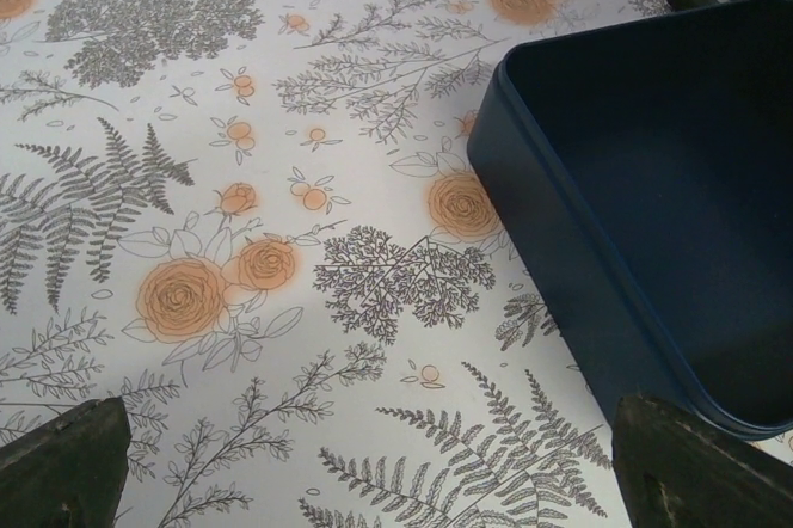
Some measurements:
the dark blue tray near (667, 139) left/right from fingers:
172 millimetres right
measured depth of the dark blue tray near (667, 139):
293 millimetres
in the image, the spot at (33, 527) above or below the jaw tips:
below
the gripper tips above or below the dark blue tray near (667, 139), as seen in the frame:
below
